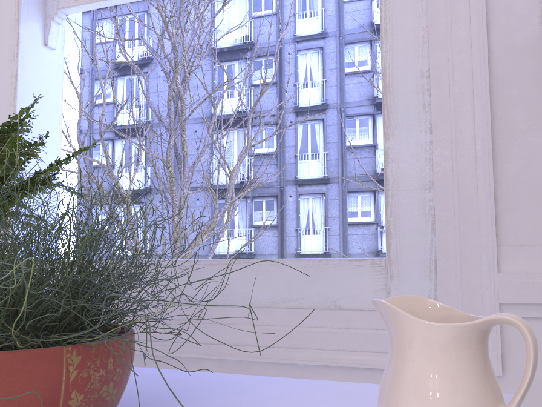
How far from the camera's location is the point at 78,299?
0.54 metres

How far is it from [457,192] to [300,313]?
1.34 feet

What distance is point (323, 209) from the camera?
4599mm

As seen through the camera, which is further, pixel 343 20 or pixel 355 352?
pixel 343 20

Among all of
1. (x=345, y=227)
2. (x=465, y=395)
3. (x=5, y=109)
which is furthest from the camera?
(x=345, y=227)

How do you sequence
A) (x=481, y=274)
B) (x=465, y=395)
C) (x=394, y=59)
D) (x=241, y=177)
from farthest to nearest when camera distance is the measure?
(x=241, y=177) → (x=394, y=59) → (x=481, y=274) → (x=465, y=395)

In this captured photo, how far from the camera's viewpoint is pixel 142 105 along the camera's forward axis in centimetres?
535

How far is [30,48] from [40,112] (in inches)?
7.3

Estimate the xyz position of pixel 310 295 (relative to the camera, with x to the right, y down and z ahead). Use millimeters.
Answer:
(87, 202, 1173)

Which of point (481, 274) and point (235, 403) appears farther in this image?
point (481, 274)

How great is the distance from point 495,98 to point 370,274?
431mm

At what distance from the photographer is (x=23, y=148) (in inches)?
33.8

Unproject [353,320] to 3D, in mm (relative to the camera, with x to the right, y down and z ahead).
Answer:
(170, 240, 1100)

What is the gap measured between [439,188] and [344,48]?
3848 millimetres

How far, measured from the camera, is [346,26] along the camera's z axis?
15.3 ft

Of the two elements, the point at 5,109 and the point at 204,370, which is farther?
the point at 5,109

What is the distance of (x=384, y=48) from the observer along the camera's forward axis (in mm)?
1165

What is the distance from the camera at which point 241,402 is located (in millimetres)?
708

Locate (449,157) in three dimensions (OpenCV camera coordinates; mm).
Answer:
(356, -92, 1061)

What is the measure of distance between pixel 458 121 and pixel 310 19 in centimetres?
403

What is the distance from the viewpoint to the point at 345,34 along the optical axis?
15.3 ft

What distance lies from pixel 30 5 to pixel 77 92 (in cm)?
163

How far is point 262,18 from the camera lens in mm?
4972
